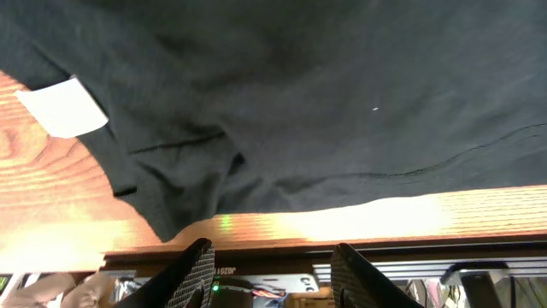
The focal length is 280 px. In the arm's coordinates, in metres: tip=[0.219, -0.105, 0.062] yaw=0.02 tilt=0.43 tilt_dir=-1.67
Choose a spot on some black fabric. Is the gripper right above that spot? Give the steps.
Black fabric: pixel (316, 139)
Where the gripper would land: (281, 113)
Error right in the image ≈ 0.020 m
Error up in the image ≈ -0.013 m
Image right, in the arm's axes = (cos(yaw), sin(yaw)) = (cos(0.02), sin(0.02)) = (1.000, 0.020)
Image up, in the arm's axes = (-sin(yaw), cos(yaw)) = (-0.020, 1.000)
Move = error right × image right + error up × image up = 0.020 × (1.000, 0.020) + (-0.013) × (-0.020, 1.000) = (0.020, -0.013) m
Goal = tip + move = (0.219, -0.105) + (0.020, -0.013) = (0.239, -0.118) m
Distance to move = √(0.020² + (-0.013)²) = 0.024 m
Lined up (within 0.02 m)? 0.024 ≥ 0.02, so no
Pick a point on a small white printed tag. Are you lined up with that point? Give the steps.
Small white printed tag: pixel (61, 106)
Where the gripper would land: (281, 113)
Error right in the image ≈ -0.111 m
Error up in the image ≈ 0.002 m
Image right, in the arm's axes = (cos(yaw), sin(yaw)) = (cos(0.02), sin(0.02)) = (1.000, 0.020)
Image up, in the arm's axes = (-sin(yaw), cos(yaw)) = (-0.020, 1.000)
Move = error right × image right + error up × image up = -0.111 × (1.000, 0.020) + 0.002 × (-0.020, 1.000) = (-0.111, 0.000) m
Goal = tip + move = (0.219, -0.105) + (-0.111, 0.000) = (0.108, -0.105) m
Distance to move = √((-0.111)² + 0.000²) = 0.111 m
Lined up (within 0.02 m)? 0.111 ≥ 0.02, so no
